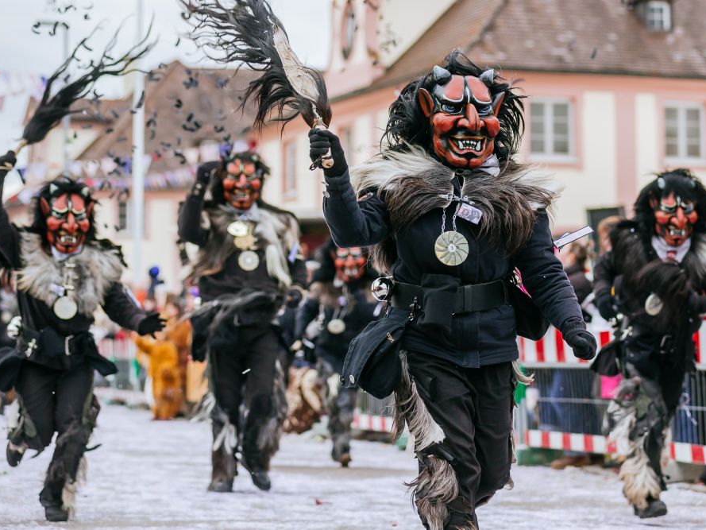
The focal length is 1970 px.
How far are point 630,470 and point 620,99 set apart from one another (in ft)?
110

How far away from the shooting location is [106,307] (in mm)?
12352

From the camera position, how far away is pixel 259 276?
1451cm

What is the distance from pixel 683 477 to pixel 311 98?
24.9 feet

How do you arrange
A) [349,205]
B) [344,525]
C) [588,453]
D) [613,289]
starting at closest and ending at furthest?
[349,205] < [344,525] < [613,289] < [588,453]

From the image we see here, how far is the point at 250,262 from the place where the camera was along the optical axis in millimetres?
14451

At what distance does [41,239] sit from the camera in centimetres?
1223

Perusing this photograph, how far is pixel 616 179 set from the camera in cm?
4473

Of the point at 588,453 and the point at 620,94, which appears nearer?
the point at 588,453

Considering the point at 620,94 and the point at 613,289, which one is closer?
the point at 613,289

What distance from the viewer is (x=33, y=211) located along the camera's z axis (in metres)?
12.4

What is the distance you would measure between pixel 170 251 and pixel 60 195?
2636 inches

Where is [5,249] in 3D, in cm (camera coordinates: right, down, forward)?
(-210, -10, 1188)

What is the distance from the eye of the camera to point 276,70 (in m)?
8.50

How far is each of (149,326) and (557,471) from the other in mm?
5526

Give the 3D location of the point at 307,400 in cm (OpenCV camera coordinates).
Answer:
(-51, 151, 2207)

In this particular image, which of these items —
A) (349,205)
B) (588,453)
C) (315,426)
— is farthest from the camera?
(315,426)

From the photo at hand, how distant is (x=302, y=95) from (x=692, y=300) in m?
4.44

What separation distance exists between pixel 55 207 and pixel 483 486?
178 inches

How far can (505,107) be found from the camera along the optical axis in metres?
9.23

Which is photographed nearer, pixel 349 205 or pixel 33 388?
pixel 349 205

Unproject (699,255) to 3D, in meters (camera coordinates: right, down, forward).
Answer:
(2.13, -0.06, 12.11)

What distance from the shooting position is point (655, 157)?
45438 mm
